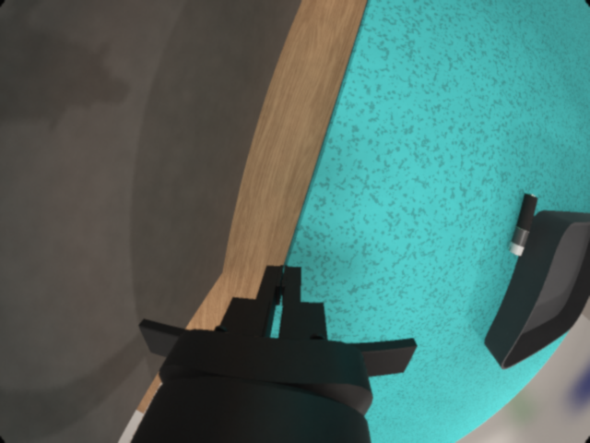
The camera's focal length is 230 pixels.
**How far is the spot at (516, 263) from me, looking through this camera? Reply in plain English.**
Close to 175 mm.

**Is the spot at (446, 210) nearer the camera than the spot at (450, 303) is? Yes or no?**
yes

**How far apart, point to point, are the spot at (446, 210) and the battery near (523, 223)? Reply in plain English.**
Somewhere around 107 mm.

